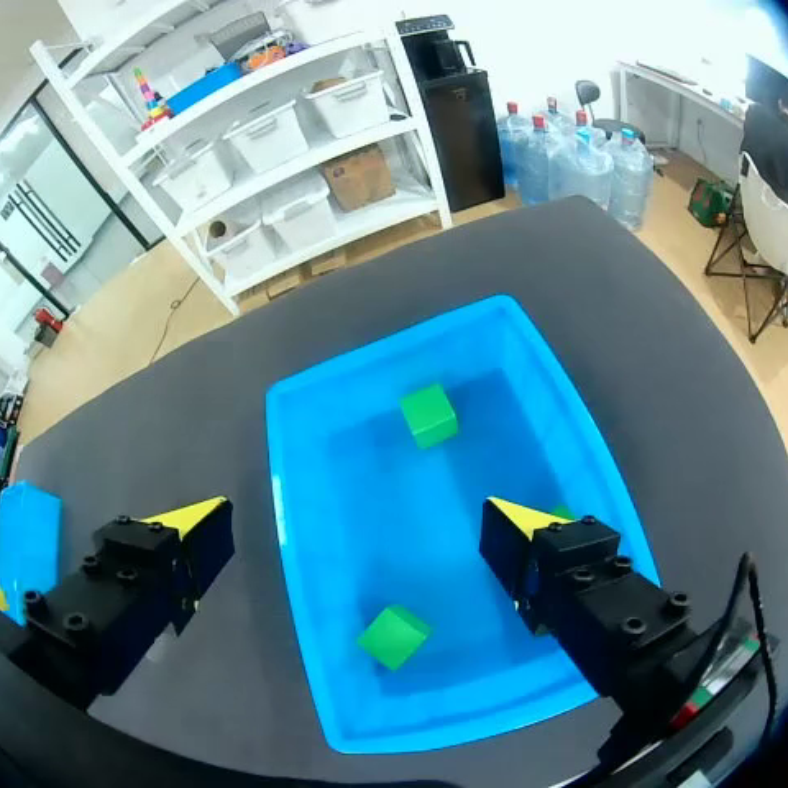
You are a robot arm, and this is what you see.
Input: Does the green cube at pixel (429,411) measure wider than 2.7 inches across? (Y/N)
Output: N
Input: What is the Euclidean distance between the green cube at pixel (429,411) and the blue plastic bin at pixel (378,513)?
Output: 3.0 inches
